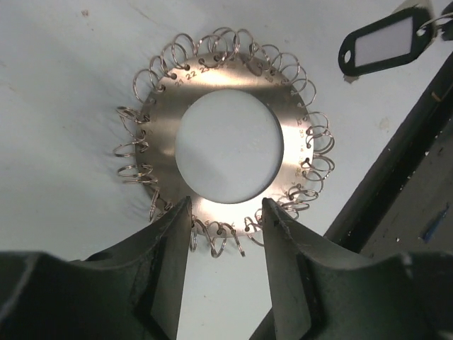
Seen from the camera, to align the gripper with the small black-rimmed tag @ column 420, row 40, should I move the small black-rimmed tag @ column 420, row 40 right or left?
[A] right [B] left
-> B
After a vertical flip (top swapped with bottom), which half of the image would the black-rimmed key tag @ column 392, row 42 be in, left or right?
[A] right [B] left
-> A
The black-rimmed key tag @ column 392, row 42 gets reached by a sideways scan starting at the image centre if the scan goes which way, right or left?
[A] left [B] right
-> B
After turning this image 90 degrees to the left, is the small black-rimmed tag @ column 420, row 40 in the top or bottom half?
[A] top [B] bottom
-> A
